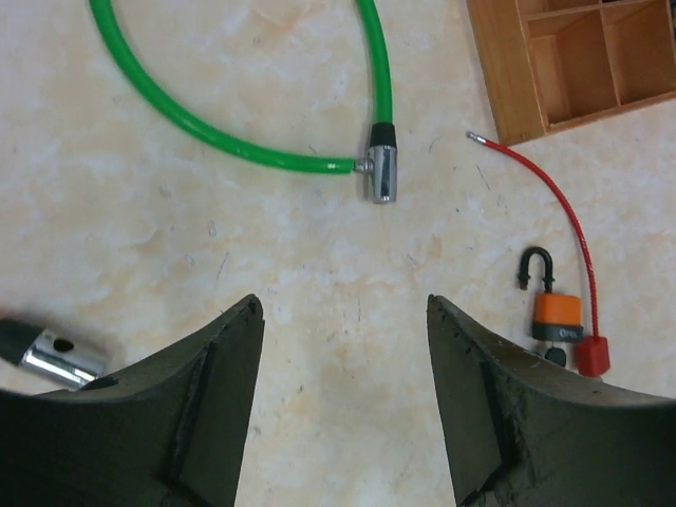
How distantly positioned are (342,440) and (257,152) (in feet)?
0.73

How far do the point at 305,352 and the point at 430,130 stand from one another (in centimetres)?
20.1

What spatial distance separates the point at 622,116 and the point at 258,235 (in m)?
0.38

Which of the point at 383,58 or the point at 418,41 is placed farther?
the point at 418,41

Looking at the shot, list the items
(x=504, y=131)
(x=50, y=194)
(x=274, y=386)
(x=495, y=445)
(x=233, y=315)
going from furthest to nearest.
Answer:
(x=504, y=131) → (x=274, y=386) → (x=50, y=194) → (x=233, y=315) → (x=495, y=445)

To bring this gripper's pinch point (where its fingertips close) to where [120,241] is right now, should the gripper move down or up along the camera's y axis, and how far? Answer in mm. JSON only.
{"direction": "up", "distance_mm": 27}

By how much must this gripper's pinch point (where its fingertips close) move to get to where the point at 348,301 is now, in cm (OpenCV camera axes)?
(0.2, 1.7, 16.4)

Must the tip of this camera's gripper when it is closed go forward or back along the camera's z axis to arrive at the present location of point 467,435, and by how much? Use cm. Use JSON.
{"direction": "back", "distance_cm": 5.0}

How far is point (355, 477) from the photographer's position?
0.32 metres

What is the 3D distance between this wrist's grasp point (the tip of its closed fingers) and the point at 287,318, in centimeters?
15.6

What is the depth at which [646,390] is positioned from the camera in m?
0.43

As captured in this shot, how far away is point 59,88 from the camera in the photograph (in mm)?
245

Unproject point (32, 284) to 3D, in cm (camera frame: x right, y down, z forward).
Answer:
(-18.5, 1.8, 24.2)

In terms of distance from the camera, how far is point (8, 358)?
8.73 inches

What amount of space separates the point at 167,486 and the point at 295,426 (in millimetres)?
243

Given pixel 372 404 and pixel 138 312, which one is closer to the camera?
pixel 138 312

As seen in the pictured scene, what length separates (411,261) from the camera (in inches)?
13.04

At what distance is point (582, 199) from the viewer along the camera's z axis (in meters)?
0.40

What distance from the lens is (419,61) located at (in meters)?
0.33

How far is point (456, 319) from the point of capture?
0.384ft

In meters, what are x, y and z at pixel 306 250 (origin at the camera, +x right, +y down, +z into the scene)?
(-0.027, -0.002, 0.301)

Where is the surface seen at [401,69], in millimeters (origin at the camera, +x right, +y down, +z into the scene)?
(46, -146, 324)

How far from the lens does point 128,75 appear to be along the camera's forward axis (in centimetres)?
25.1

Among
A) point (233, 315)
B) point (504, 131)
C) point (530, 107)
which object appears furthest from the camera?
point (504, 131)

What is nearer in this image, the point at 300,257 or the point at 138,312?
the point at 138,312

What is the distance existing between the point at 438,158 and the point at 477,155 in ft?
0.13

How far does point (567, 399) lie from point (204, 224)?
254mm
